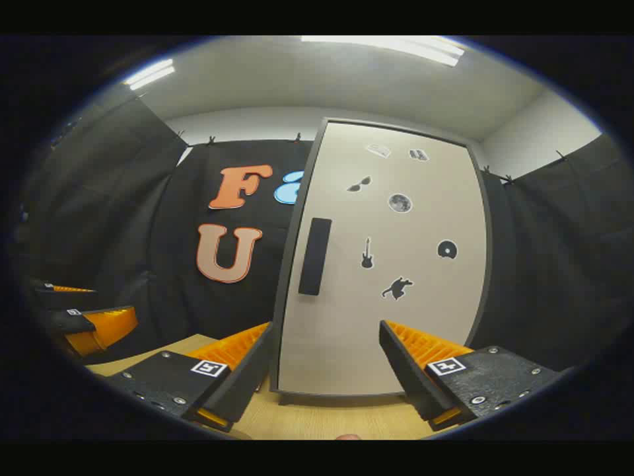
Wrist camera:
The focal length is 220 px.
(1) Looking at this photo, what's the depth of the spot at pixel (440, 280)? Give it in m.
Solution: 0.326
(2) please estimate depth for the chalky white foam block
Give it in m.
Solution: Chalky white foam block not found
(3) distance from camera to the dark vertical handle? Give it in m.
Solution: 0.333
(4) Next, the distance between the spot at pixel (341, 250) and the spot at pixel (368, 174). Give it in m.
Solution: 0.182
